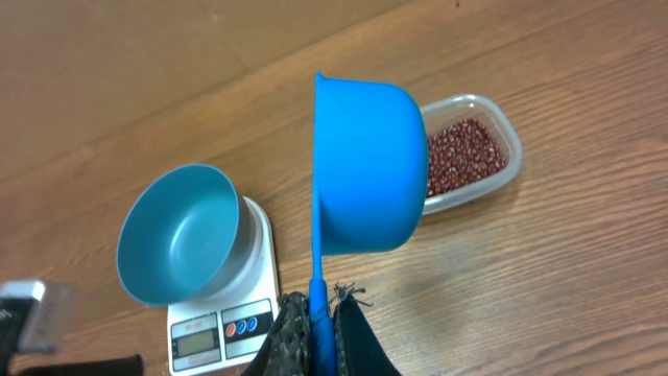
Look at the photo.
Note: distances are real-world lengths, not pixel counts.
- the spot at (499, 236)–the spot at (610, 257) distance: 10.0 cm
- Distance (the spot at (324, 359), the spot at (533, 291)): 34.9 cm
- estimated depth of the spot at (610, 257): 33.3 cm
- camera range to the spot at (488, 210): 38.9 cm
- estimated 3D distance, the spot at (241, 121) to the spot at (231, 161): 7.7 cm
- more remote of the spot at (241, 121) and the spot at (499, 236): The spot at (241, 121)
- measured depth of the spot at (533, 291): 34.0 cm
